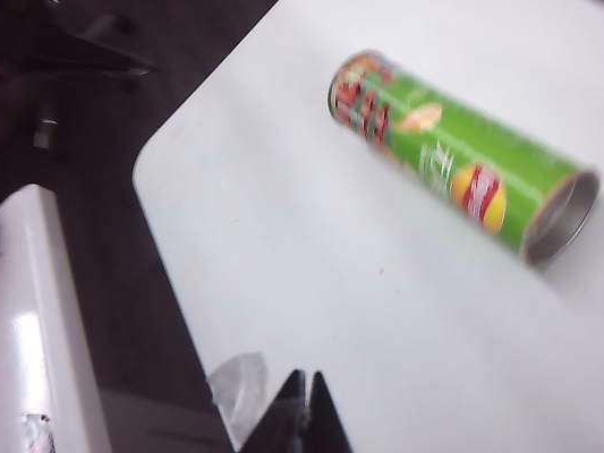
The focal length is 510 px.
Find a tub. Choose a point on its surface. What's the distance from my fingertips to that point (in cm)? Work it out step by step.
Where the fingertips would meet: pixel (306, 380), depth ≈ 9.6 cm
Tub: pixel (461, 153), depth ≈ 33.1 cm
Forward = object depth − fingertip depth = 33.1 − 9.6 = 23.5 cm
Right of the fingertips ≈ 7.8 cm
Down from the fingertips ≈ -5.4 cm
Total distance = √(forward² + right² + down²) = √(23.5² + 7.8² + (-5.4)²) = 25.3 cm
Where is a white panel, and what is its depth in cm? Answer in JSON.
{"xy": [31, 341], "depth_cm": 47.4}
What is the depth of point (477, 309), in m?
0.349
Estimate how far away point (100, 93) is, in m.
2.218
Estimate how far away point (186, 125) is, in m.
0.617
